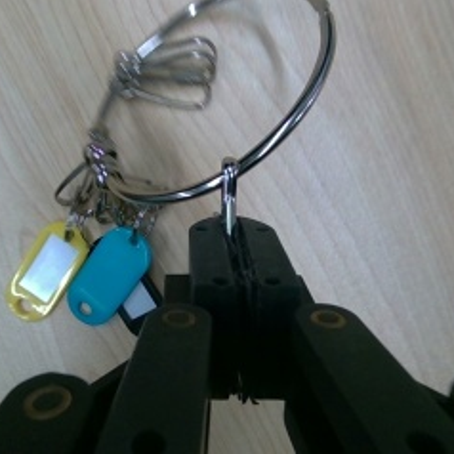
Taking depth into account, the blue tag at (117, 264) and the yellow tag at (56, 254) are 30 millimeters apart.
A gripper closing on the blue tag at (117, 264) needs an opening of about 21 millimeters.
Physically, the blue tag at (117, 264) is about 41 millimeters in length.
